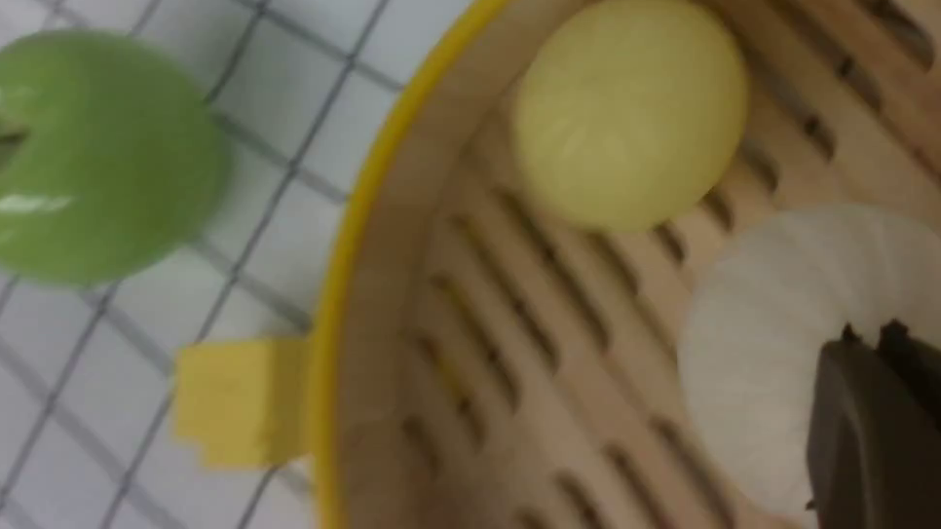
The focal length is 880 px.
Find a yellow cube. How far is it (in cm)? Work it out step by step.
Pixel: (239, 376)
Edges: (240, 341), (240, 467)
Size in pixels = 467 - 341 = 126 px
Physical size ≈ 3.7 cm
Depth = focal length × physical size / size in pixels = 880 × 3.7 / 126 = 25.8 cm
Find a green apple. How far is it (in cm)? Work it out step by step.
Pixel: (83, 162)
Edges: (17, 41), (136, 270)
Size in pixels = √((136 - 17)² + (270 - 41)²) = 258 px
Physical size ≈ 8.1 cm
Depth = focal length × physical size / size in pixels = 880 × 8.1 / 258 = 27.6 cm
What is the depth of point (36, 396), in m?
0.378
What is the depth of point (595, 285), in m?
0.238
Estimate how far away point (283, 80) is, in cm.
34.6
